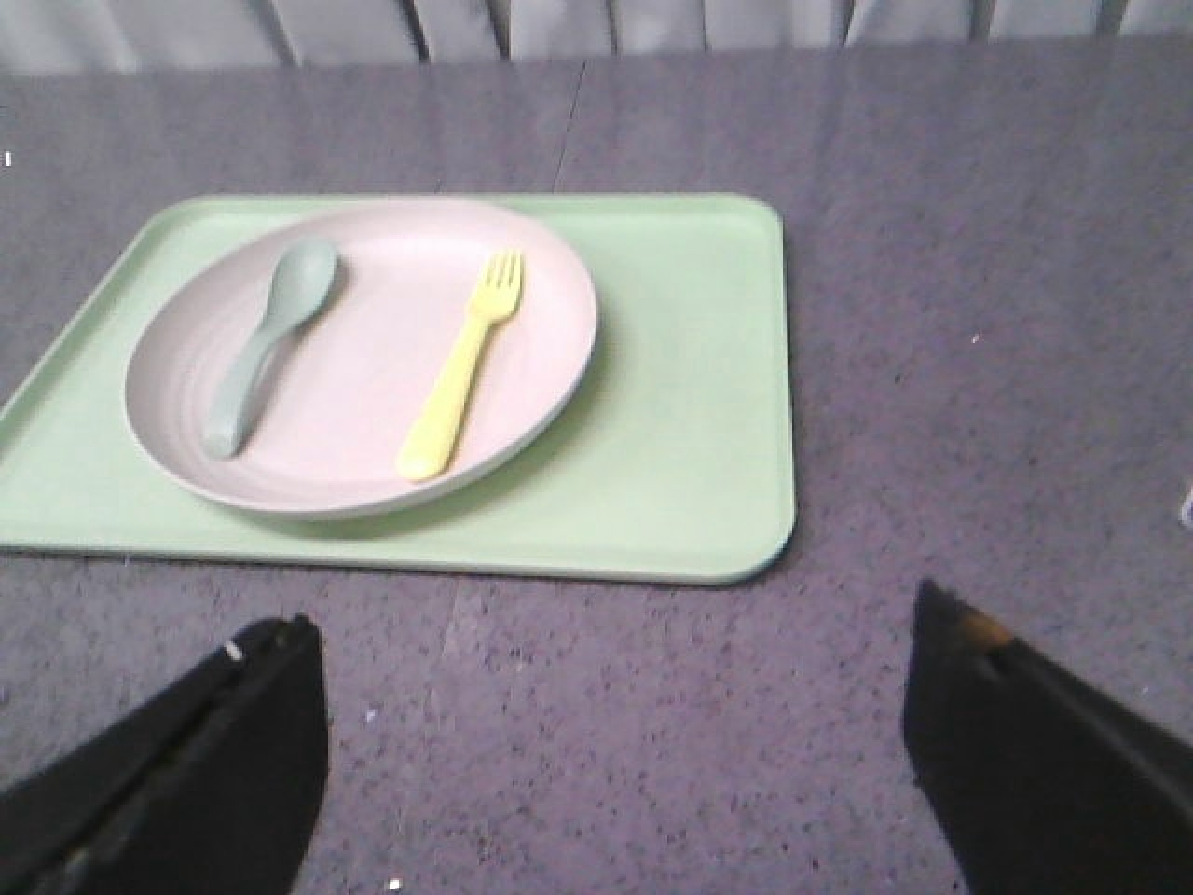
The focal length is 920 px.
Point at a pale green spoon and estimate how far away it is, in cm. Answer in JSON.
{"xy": [304, 275], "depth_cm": 49.6}
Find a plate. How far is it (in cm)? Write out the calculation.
Position in the image: (345, 390)
Edge pixels: (127, 420), (595, 303)
Apparent size = sqrt((595 - 127)^2 + (420 - 303)^2) = 482 px
Actual size: about 21.8 cm
Distance = focal length * actual size / apparent size = 920 * 21.8 / 482 = 41.6 cm
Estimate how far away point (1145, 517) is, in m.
0.37
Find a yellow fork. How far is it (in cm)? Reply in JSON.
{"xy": [429, 446], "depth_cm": 41.5}
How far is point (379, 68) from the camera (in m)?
0.70
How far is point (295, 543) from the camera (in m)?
0.39
